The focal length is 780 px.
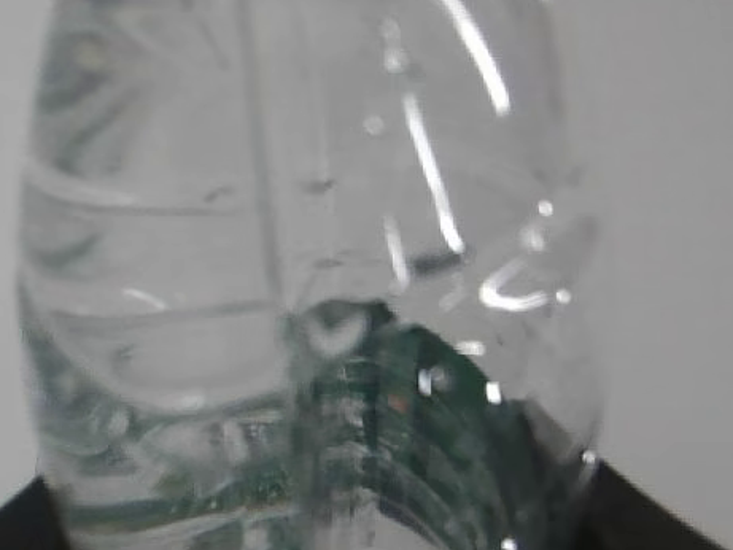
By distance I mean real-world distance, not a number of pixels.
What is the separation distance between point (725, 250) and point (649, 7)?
9.8 centimetres

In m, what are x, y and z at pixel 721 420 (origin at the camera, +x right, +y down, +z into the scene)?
(0.135, 0.055, 0.308)

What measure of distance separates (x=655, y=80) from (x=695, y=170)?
0.125 ft

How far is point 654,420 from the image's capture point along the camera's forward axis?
0.315m

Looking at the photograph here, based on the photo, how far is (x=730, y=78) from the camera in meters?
0.302

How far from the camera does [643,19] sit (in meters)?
0.309

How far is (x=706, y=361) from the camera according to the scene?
1.014ft

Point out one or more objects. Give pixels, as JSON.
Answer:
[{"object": "water bottle", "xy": [310, 309]}]

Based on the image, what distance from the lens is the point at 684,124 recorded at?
307mm

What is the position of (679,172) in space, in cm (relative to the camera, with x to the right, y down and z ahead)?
(12.1, -4.0, 31.0)

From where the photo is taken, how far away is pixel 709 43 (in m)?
0.303

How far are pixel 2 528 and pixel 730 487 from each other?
295mm

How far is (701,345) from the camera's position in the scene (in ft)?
1.016

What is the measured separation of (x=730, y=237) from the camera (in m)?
0.306
